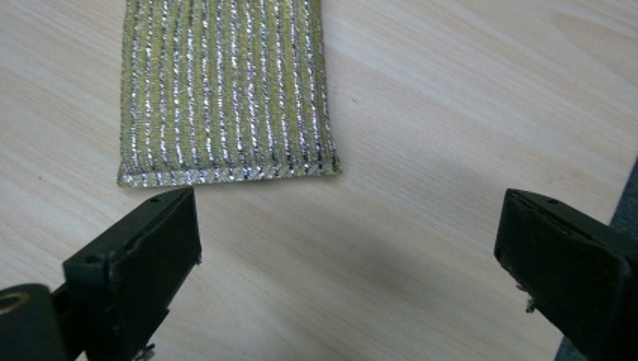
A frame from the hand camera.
further back: the spot at <214, 193> or the spot at <571, 294>: The spot at <214, 193>.
the spot at <151, 81> depth: 15 centimetres.
depth margin the spot at <453, 295> over the spot at <563, 315>: 7 centimetres.
the spot at <206, 309> depth: 14 centimetres.
sensor-to-spot at <164, 327> distance: 14 centimetres.
